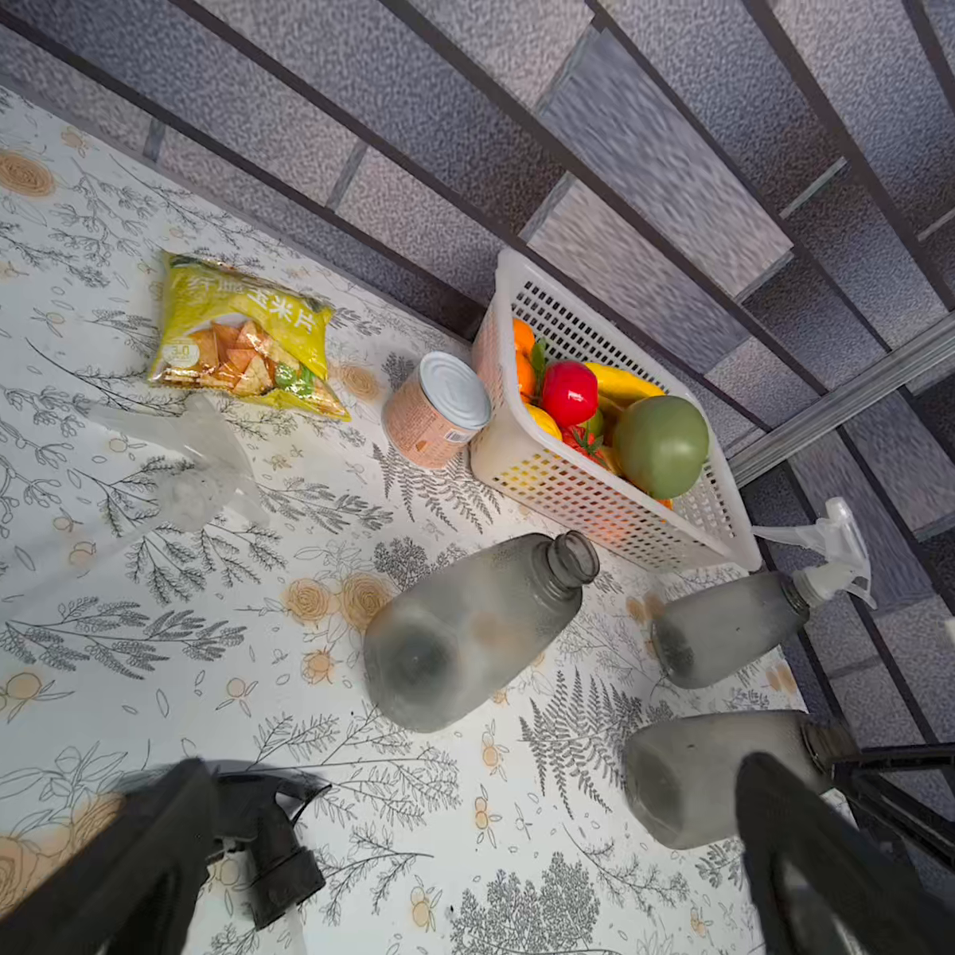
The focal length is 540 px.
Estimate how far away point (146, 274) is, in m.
0.389
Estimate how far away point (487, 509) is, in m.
0.495
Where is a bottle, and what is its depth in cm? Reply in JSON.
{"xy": [478, 618], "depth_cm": 27.7}
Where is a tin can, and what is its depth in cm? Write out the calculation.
Pixel: (436, 412)
Edges: (399, 450), (473, 372)
Apparent span = √((473 − 399)² + (450 − 372)²) = 108 px
Actual span ≈ 9.1 cm
Depth = focal length × actual span / apparent span = 540 × 9.1 / 108 = 45.5 cm
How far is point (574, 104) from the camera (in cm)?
49.5
